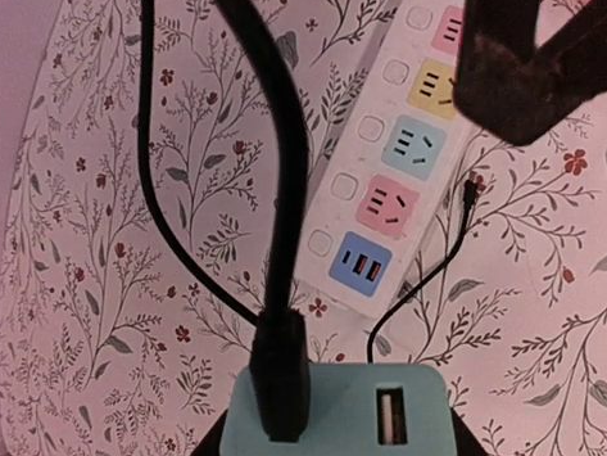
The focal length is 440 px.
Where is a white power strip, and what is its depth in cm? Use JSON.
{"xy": [401, 145], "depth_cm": 27.8}
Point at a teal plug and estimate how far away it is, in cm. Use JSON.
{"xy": [372, 455], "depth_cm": 6.2}
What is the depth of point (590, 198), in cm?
26.6
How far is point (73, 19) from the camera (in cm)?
42.8
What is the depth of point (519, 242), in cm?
28.1
